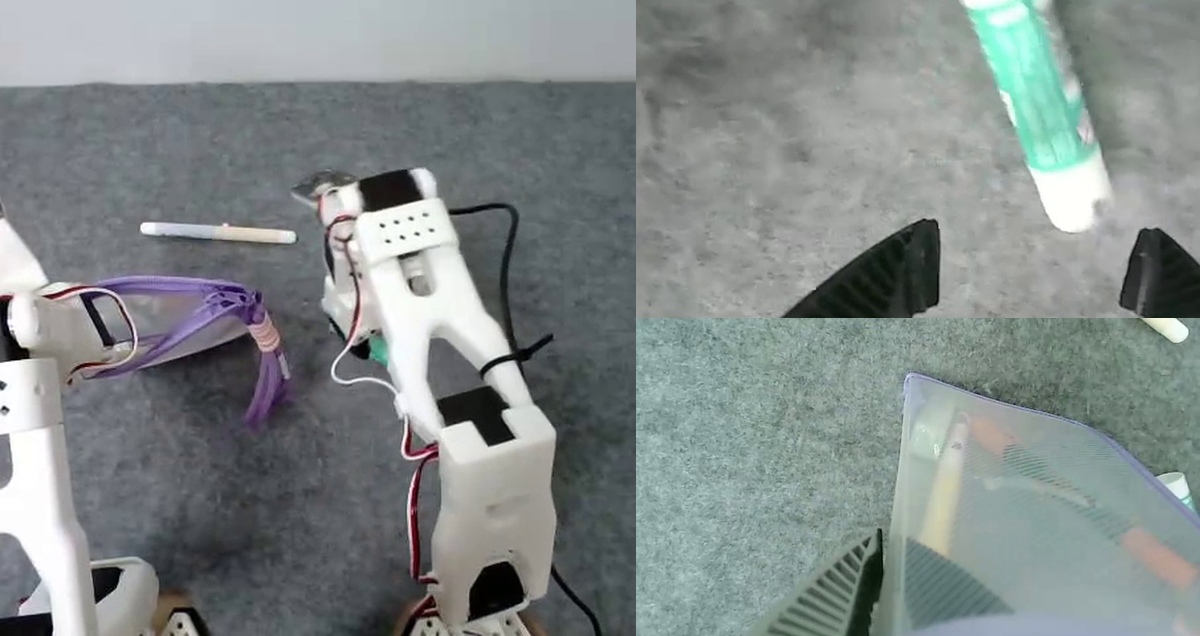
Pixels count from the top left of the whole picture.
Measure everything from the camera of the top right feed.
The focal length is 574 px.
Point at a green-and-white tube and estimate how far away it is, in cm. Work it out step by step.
Pixel: (1029, 90)
Edges: (997, 88), (1073, 63)
Size in pixels = √((1073 - 997)² + (88 - 63)²) = 80 px
Physical size ≈ 2.0 cm
Depth = focal length × physical size / size in pixels = 574 × 2.0 / 80 = 14.3 cm
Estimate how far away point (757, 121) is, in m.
0.168
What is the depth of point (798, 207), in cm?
18.4
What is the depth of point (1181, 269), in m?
0.114
